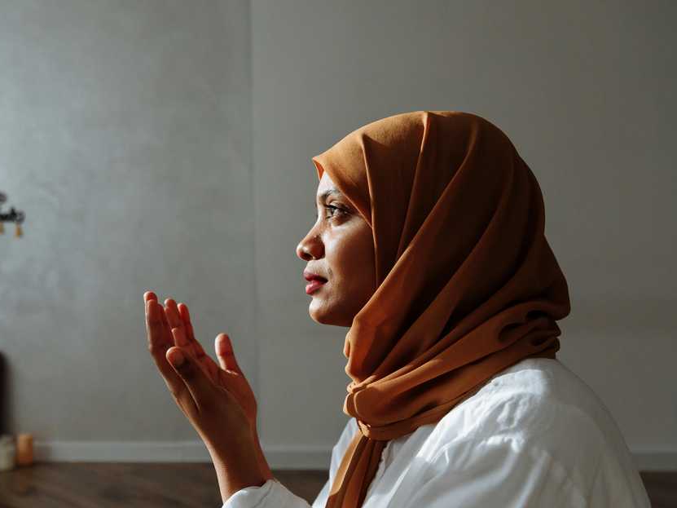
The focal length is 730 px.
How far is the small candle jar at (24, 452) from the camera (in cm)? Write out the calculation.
Endpoints: (24, 433), (25, 466)
Actual size ≈ 19.3 cm
Size in the image = √((25 − 24)² + (466 − 433)²) = 33 px
Depth = focal length × actual size ÷ size in the image = 730 × 19.3 ÷ 33 = 426.9 cm
